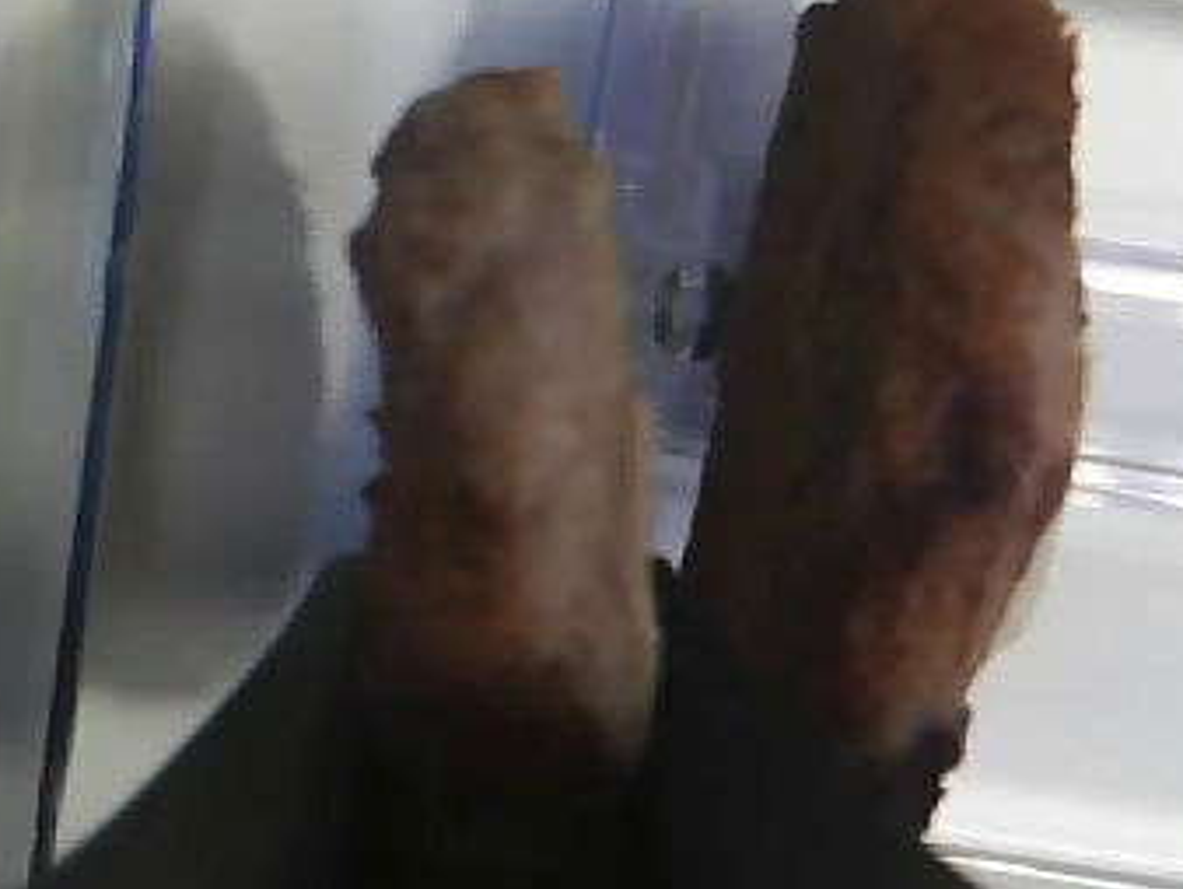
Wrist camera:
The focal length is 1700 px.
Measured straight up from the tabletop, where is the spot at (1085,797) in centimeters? 0.0
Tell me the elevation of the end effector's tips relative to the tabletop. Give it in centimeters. 10.5
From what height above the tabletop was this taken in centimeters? 21.9
